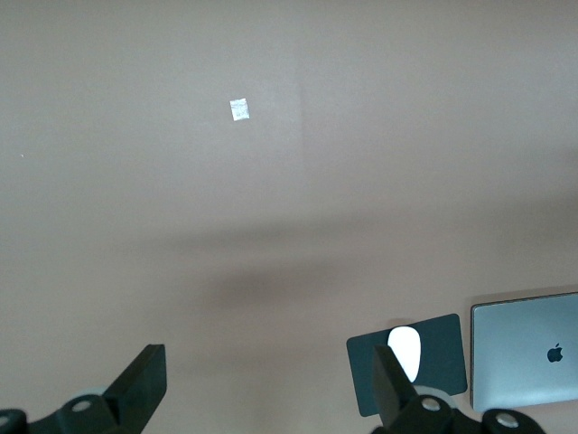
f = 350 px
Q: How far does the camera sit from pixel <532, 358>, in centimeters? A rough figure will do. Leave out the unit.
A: 64
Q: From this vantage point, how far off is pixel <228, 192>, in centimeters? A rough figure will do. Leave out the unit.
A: 55
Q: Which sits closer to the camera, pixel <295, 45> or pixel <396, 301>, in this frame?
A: pixel <295, 45>
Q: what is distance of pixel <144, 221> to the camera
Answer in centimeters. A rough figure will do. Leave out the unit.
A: 55
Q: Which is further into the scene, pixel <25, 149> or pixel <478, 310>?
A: pixel <478, 310>
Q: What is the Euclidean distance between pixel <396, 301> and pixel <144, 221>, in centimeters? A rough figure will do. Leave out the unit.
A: 44
